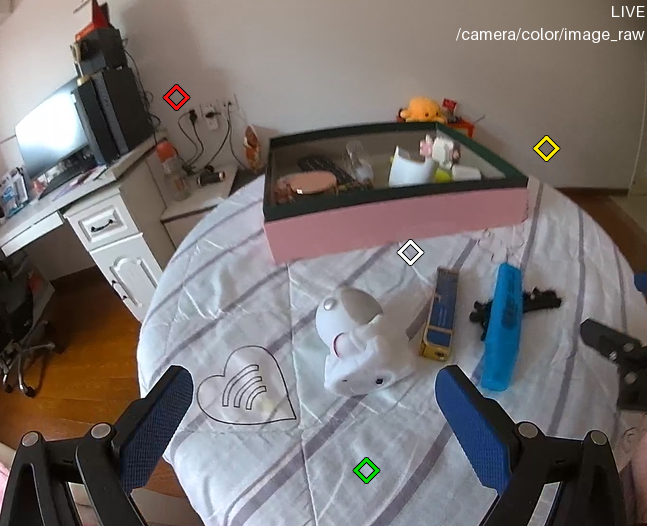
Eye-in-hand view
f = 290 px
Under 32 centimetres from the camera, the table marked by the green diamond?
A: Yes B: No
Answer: A: Yes
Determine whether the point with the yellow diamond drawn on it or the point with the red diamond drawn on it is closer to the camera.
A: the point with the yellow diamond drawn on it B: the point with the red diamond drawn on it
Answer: B: the point with the red diamond drawn on it
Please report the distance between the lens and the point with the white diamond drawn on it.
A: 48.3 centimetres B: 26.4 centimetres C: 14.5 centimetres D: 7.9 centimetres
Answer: B: 26.4 centimetres
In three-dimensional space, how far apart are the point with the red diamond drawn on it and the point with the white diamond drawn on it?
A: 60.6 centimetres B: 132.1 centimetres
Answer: B: 132.1 centimetres
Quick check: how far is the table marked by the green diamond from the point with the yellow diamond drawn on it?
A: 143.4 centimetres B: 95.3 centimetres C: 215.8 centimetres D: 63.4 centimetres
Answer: C: 215.8 centimetres
